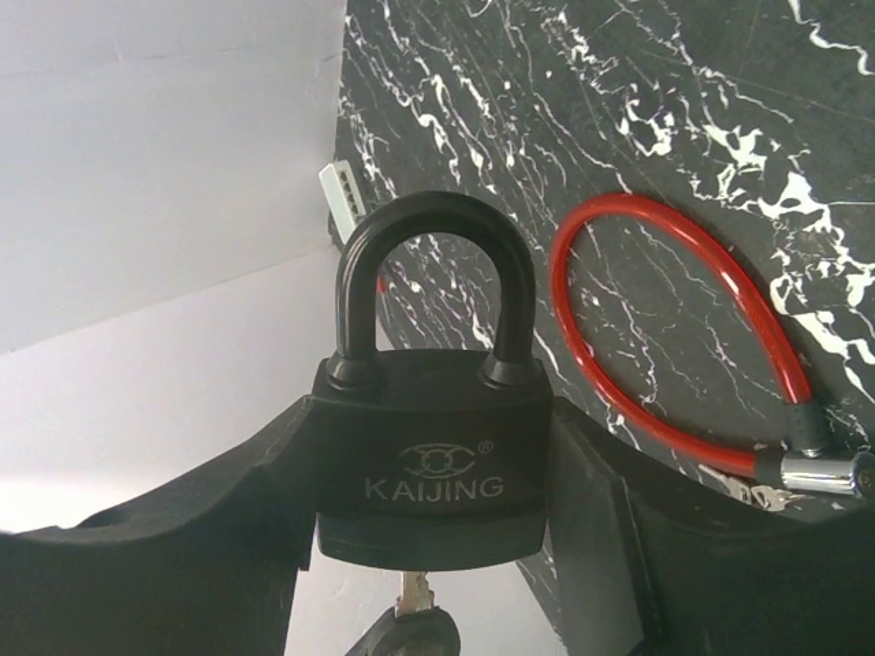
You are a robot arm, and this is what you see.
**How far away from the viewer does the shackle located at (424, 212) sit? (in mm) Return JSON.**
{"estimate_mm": 118}

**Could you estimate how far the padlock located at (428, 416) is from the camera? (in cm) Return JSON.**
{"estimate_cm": 12.7}

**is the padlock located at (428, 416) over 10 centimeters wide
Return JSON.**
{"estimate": false}

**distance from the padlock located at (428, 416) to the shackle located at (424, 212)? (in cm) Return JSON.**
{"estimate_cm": 4.3}

